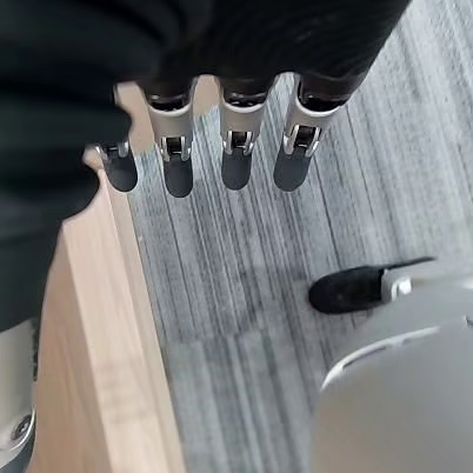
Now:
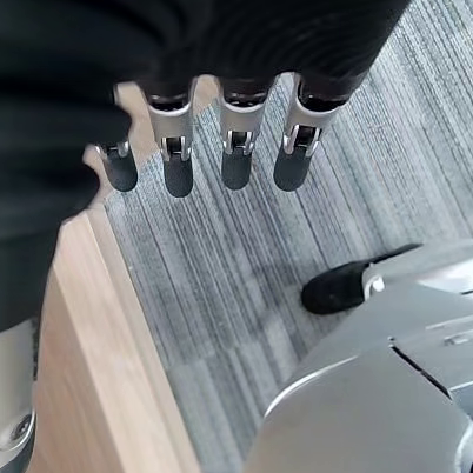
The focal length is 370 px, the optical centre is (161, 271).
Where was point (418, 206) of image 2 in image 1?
[440, 221]
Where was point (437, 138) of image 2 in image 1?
[470, 156]
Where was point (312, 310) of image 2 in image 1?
[318, 307]
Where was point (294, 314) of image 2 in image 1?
[299, 309]
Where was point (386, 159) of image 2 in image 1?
[417, 169]
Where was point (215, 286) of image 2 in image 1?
[224, 270]
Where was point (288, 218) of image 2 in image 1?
[310, 213]
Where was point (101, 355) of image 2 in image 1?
[100, 323]
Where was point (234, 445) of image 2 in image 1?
[218, 428]
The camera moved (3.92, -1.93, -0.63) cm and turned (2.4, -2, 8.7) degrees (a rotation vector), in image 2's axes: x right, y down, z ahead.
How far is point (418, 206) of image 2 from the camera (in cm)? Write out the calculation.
Match in image 1: (440, 221)
Lens distortion: small
With the camera's turn undone = (440, 221) rotated by (-2.4, 2, -8.7) degrees = (449, 192)
Shift in x = 449 - 418 = 31 px
Pixels from centre = 449 - 161 = 288 px
Depth = (focal length * move right - pixels from centre * move ahead) / shift = (370 * 3.92 - 288 * (-0.63)) / 31 = (1450.4 - (-181.44)) / 31 = 1631.84 / 31 = 52.6 cm
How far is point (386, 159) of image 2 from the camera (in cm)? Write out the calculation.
Match in image 1: (417, 169)
Lens distortion: small
With the camera's turn undone = (417, 169) rotated by (-2.4, 2, -8.7) degrees = (415, 144)
Shift in x = 415 - 386 = 29 px
Pixels from centre = 415 - 161 = 254 px
Depth = (focal length * move right - pixels from centre * move ahead) / shift = (370 * 3.92 - 254 * (-0.63)) / 29 = (1450.4 - (-160.02)) / 29 = 1610.42 / 29 = 55.5 cm
